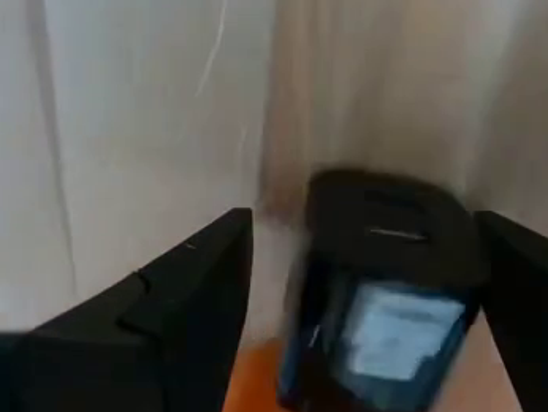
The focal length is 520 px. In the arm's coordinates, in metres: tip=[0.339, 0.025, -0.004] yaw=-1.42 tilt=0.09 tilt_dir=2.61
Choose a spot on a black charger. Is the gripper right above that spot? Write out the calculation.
Black charger: at (379, 292)
Going straight down, the gripper lands at: (363, 230)
Error right in the picture ≈ 0.002 m
Error up in the picture ≈ 0.004 m
Picture right, in the arm's axes = (cos(yaw), sin(yaw)) = (cos(-1.42), sin(-1.42)) = (0.150, -0.989)
Picture up, in the arm's axes = (-sin(yaw), cos(yaw)) = (0.989, 0.150)
Move = error right × picture right + error up × picture up = 0.002 × (0.150, -0.989) + 0.004 × (0.989, 0.150) = (0.004, -0.001) m
New position = tip + move = (0.339, 0.025) + (0.004, -0.001) = (0.343, 0.024) m
Length of the move = √(0.004² + (-0.001)²) = 0.004 m
Lined up (within 0.02 m)? 0.004 < 0.02, so yes
